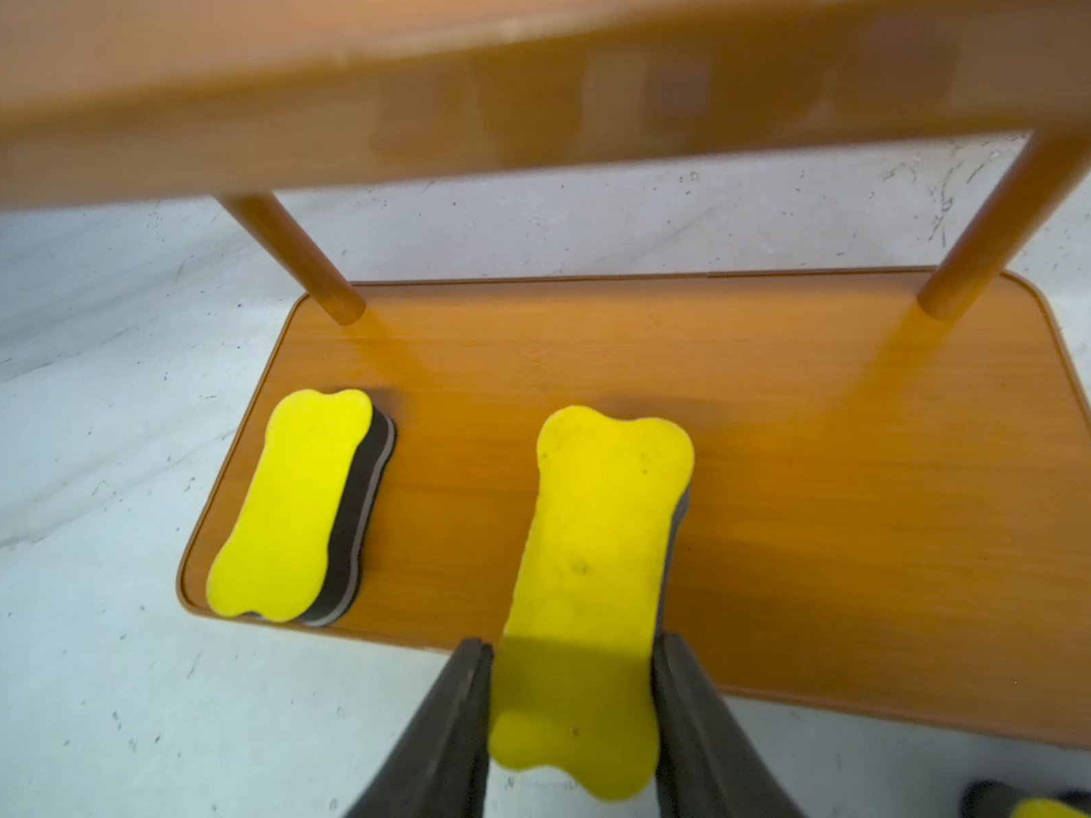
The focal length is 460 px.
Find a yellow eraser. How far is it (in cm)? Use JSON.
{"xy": [572, 717], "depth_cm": 8.3}
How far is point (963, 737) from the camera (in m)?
0.119
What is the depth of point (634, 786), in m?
0.078
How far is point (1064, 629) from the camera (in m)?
0.118
